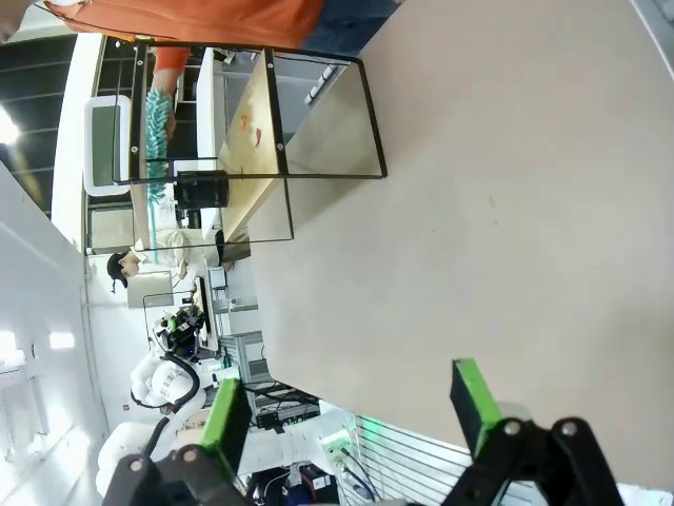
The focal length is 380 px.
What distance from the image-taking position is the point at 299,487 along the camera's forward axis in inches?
84.72

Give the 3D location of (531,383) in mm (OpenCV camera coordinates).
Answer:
(195, 124, 333)

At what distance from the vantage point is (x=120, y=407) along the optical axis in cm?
493.4

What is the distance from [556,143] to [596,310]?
15.0 cm

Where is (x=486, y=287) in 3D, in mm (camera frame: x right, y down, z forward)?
(159, 29, 384)

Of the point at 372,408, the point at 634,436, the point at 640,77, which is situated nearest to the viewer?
the point at 640,77

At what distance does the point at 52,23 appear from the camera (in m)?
3.779

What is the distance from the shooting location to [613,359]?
0.250 metres

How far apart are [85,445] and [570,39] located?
17.478ft

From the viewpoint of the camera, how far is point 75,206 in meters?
4.462

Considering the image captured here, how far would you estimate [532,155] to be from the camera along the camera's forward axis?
0.313 m

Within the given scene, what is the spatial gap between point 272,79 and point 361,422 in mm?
845

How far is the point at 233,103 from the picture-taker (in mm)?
2144

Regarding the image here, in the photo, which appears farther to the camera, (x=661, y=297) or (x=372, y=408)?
(x=372, y=408)

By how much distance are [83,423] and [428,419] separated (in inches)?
198.29

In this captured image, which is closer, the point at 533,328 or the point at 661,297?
the point at 661,297

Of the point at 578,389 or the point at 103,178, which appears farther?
the point at 103,178

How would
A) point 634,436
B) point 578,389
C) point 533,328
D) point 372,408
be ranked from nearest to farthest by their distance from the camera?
point 634,436 < point 578,389 < point 533,328 < point 372,408

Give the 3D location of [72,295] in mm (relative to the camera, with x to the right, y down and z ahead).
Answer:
(-3629, 483, 4259)

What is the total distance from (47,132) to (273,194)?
534.0cm

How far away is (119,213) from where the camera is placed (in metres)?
5.511

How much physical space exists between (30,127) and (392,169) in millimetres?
5955

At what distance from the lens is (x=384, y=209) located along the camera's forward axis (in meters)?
0.541
